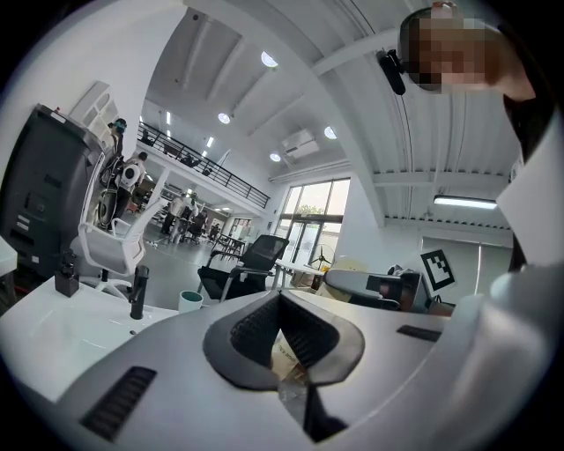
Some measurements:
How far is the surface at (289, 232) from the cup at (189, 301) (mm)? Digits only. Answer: 5576
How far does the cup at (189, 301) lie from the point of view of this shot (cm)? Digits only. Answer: 34.7
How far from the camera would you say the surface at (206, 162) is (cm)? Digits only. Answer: 528.5
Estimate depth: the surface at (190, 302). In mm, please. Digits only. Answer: 350
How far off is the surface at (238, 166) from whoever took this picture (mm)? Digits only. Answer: 6202
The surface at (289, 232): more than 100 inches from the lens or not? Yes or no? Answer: Yes
